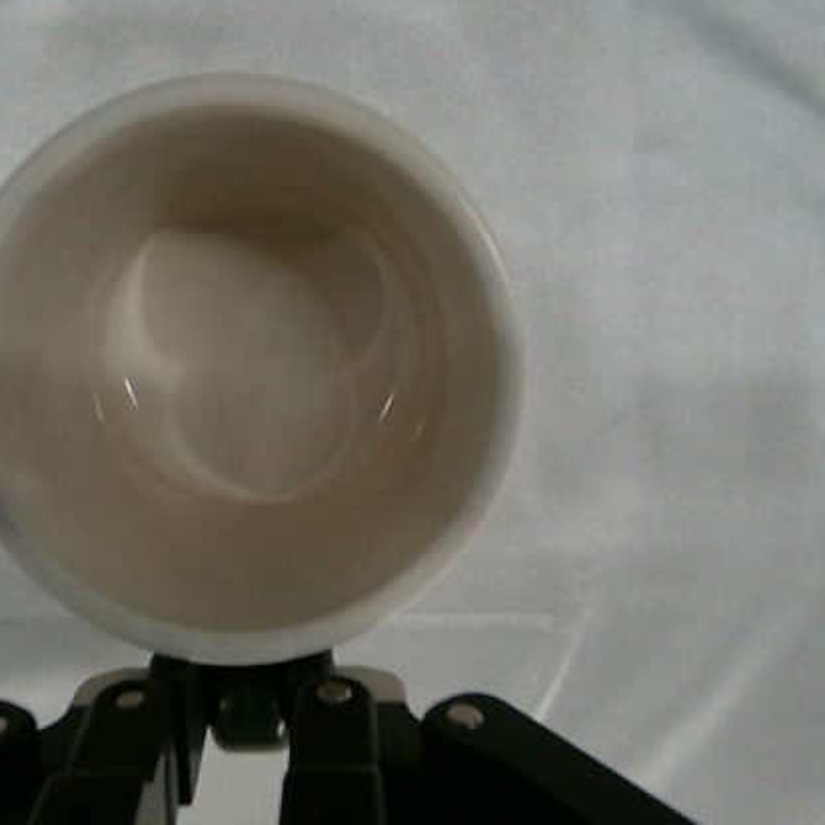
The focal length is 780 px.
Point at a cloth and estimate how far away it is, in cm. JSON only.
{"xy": [668, 70], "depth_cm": 23.8}
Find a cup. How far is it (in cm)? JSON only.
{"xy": [232, 364], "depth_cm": 19.9}
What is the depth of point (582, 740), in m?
0.24
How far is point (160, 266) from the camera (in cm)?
19.5
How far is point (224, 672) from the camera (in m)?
0.14
